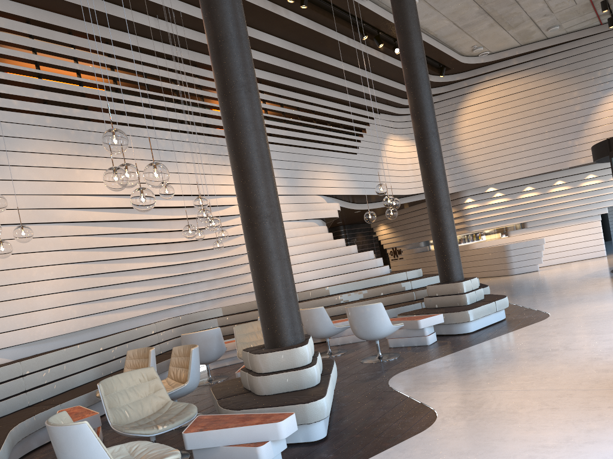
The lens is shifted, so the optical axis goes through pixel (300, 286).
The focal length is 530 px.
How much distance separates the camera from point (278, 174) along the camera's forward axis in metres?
10.7

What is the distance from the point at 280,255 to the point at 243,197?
607mm

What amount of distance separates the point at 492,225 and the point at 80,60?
12.5 meters

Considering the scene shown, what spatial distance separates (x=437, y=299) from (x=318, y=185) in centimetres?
471

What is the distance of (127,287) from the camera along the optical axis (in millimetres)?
7965

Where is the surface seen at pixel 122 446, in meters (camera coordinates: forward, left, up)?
(3.59, 1.21, -1.09)

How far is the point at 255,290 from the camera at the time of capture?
15.6 ft

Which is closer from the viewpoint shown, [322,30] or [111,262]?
[111,262]

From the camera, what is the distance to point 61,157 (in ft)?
22.9

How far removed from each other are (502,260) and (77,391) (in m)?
12.7

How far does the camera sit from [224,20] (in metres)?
4.55

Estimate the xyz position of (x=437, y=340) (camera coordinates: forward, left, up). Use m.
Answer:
(7.49, -1.95, -0.77)

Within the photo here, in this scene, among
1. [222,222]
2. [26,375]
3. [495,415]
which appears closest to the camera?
[495,415]

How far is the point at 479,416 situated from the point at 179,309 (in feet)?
21.3

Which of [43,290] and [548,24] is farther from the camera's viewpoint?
[548,24]

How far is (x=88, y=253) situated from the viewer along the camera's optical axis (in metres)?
7.24

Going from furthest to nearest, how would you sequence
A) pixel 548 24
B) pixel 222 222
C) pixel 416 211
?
pixel 416 211 → pixel 548 24 → pixel 222 222

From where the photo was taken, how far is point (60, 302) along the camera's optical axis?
6.77 m

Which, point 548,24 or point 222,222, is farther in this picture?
point 548,24

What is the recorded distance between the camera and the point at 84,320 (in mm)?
7118

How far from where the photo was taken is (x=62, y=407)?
589 cm

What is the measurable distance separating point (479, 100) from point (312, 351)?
504 inches

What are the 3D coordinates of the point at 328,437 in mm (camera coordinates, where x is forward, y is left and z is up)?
(4238, -225, -1212)
